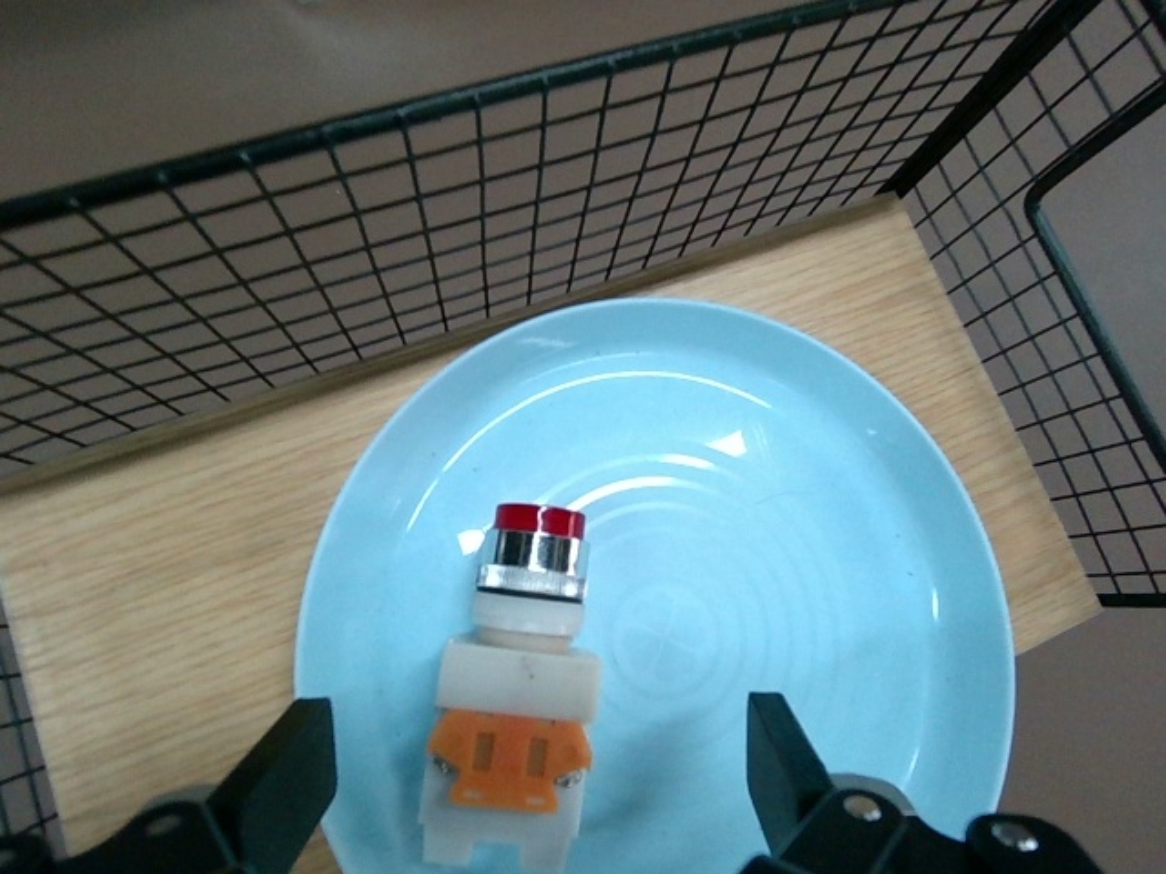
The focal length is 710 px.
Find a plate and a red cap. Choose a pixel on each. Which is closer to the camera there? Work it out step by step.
Plate: pixel (787, 538), depth: about 21.5 cm
Red cap: pixel (516, 518), depth: about 18.7 cm
Depths: 18.7 < 21.5
Closer: red cap
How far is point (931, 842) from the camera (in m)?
0.103
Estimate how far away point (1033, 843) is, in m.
0.093
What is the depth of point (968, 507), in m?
0.204
